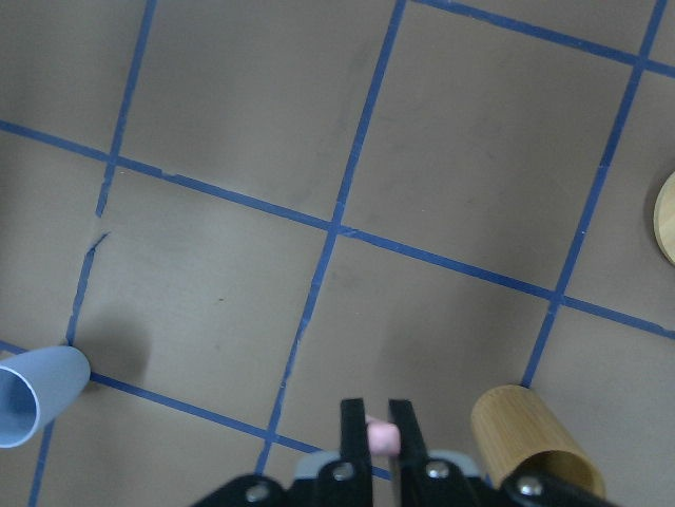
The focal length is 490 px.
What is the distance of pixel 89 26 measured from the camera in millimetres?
503

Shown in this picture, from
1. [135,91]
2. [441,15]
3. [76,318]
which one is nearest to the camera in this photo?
[441,15]

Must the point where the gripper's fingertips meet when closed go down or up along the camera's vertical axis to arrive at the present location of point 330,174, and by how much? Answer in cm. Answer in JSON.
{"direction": "up", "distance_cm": 13.7}

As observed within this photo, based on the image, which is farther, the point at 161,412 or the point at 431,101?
the point at 161,412

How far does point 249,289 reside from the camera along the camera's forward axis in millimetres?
520

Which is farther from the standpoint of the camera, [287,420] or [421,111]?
[287,420]

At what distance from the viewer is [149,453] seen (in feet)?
1.81

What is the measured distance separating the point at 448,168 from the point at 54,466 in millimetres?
559

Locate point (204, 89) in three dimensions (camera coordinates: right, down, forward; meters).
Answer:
(-0.143, -0.165, 0.500)

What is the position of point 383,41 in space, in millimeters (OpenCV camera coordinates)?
(39, -206, 481)

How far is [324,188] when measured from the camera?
502 millimetres

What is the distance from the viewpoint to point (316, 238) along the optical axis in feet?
1.67

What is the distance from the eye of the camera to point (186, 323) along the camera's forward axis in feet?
1.74

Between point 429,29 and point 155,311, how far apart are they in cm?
40.8

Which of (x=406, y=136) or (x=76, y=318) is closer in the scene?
(x=406, y=136)

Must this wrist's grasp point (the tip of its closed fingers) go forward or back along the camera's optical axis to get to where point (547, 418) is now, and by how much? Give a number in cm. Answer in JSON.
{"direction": "forward", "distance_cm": 26.5}

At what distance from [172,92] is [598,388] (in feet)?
1.75

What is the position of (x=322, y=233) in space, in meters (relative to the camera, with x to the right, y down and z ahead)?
(-0.022, -0.017, 0.507)

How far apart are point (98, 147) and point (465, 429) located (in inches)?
19.34

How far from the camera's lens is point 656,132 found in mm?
469

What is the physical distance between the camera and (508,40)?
0.47 m

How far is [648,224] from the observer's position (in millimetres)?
479

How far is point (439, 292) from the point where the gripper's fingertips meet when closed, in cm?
35.5

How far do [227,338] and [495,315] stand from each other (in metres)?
0.28

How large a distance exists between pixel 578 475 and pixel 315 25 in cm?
48.0

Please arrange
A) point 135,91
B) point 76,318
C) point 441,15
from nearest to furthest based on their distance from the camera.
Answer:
point 441,15, point 135,91, point 76,318

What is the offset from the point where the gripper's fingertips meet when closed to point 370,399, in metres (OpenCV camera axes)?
(0.018, 0.100, 0.362)
